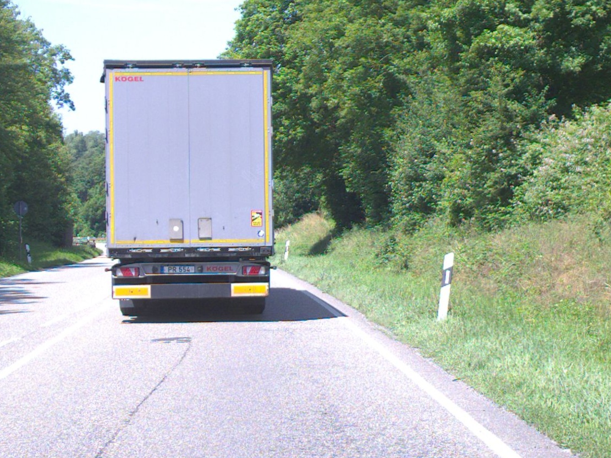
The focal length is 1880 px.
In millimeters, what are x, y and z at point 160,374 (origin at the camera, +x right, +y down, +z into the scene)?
(-1460, 1466, 19024)

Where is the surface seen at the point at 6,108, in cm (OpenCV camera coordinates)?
(-1264, -507, 7960)

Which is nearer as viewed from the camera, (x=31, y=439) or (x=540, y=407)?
(x=31, y=439)

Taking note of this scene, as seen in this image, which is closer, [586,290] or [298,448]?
[298,448]

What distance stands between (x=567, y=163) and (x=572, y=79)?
6.97 meters

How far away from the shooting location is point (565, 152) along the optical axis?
42660mm

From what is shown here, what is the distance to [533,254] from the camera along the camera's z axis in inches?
1399

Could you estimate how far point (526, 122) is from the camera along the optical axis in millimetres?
46712

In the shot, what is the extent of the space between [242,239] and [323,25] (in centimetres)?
5187

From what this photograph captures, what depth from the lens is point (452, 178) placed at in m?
60.6

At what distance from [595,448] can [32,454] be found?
372 centimetres

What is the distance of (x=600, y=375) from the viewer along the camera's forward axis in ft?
54.6

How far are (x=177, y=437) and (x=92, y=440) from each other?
0.60 m

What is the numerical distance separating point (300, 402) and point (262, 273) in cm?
1180

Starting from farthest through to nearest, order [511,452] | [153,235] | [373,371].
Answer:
1. [153,235]
2. [373,371]
3. [511,452]

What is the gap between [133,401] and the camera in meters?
16.1

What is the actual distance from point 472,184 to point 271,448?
42718 millimetres

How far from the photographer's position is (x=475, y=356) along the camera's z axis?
20.2m

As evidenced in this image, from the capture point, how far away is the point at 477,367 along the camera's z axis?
19329 mm

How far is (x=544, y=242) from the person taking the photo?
35975 mm

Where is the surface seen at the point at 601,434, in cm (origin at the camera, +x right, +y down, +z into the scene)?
(210, 145, 1341)

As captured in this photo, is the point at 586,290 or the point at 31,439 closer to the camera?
the point at 31,439

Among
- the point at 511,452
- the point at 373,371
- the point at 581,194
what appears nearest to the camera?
the point at 511,452
